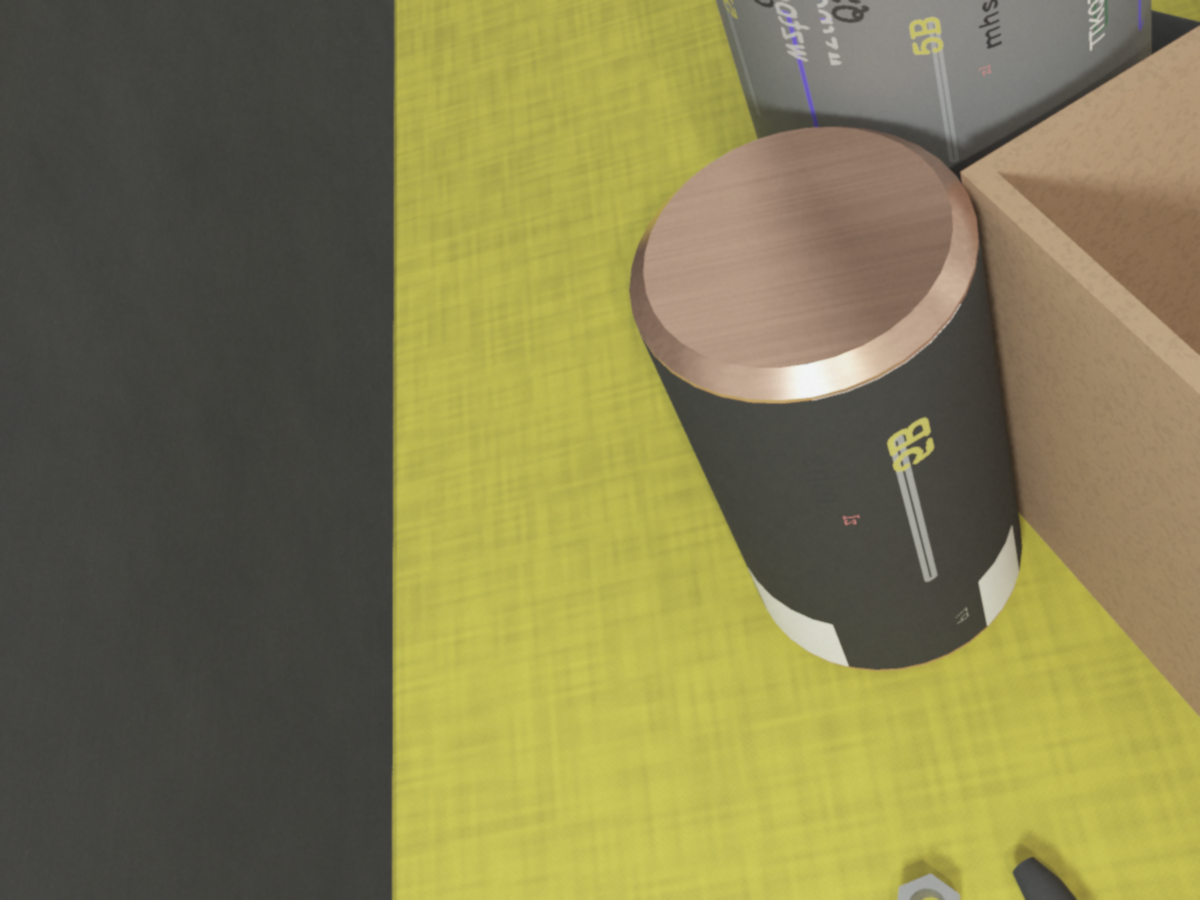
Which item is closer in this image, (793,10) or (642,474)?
(793,10)

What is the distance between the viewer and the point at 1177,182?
0.960ft

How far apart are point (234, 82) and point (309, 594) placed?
0.961ft

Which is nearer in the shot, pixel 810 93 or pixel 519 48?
pixel 810 93

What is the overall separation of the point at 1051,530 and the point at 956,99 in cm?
11.6

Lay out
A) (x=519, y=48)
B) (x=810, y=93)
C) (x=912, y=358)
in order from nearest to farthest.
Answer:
(x=912, y=358) < (x=810, y=93) < (x=519, y=48)

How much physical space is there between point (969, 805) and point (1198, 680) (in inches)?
2.23

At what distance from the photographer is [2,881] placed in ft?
1.511

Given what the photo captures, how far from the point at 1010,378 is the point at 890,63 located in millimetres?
76

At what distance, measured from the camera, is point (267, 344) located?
764 millimetres

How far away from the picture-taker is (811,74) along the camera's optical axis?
282mm

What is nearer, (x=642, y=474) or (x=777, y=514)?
(x=777, y=514)

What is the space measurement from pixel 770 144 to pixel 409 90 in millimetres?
273

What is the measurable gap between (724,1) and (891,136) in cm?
4.4

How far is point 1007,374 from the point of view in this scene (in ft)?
1.012

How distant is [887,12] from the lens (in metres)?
0.261

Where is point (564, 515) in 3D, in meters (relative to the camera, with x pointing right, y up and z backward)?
(-0.010, -0.018, -0.402)

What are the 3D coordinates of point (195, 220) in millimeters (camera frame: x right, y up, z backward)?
(-200, 114, -716)

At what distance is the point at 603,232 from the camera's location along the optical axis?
1.501 feet

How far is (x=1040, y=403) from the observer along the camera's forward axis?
300 millimetres

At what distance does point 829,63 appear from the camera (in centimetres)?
27.6

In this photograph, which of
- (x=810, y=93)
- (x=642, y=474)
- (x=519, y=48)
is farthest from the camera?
(x=519, y=48)

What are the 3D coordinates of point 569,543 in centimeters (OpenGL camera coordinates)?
(-0.8, -2.6, -39.6)
